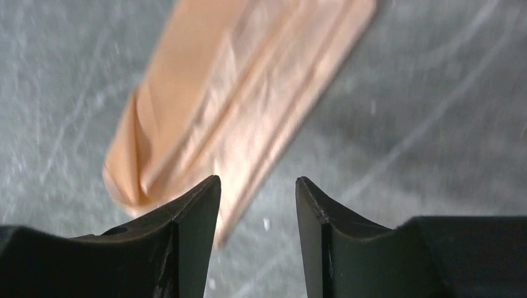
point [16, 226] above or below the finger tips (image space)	below
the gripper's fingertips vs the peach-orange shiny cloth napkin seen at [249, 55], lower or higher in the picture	lower
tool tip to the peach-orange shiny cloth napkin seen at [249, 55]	0.124m
